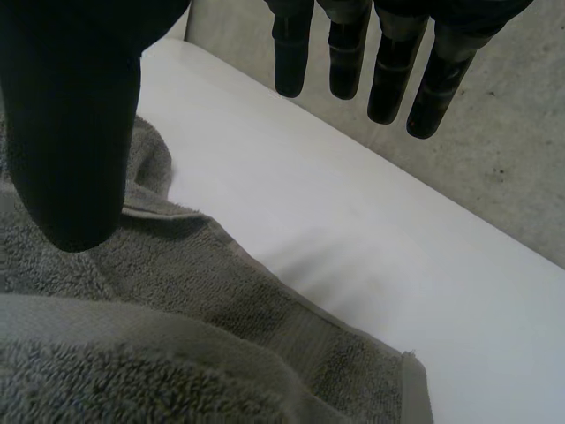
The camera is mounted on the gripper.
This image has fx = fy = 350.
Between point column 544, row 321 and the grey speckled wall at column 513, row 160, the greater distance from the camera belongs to the grey speckled wall at column 513, row 160.
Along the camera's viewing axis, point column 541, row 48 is 18.4 inches out.
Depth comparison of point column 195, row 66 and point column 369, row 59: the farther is point column 195, row 66.
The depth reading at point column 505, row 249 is 19.2 inches.
